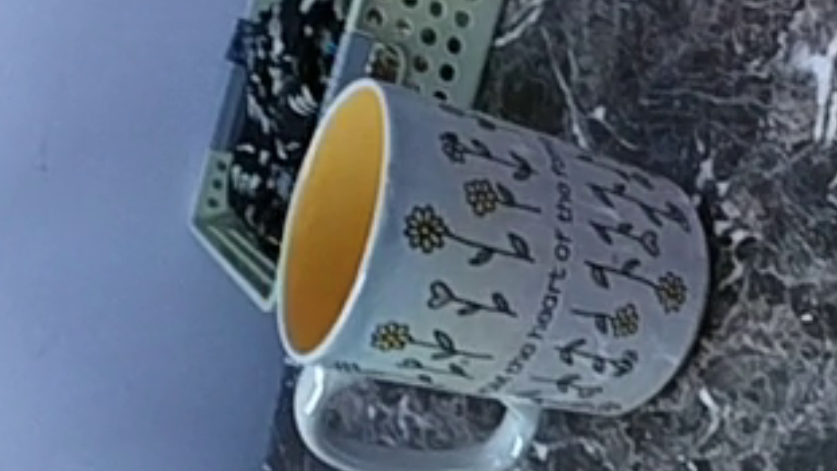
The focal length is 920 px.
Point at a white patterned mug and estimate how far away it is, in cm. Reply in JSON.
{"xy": [466, 254], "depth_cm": 24.6}
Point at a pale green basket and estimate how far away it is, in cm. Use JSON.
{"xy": [426, 12], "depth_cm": 44.5}
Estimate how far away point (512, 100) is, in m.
0.443
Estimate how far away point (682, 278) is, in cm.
27.9
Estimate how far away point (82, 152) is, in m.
0.654
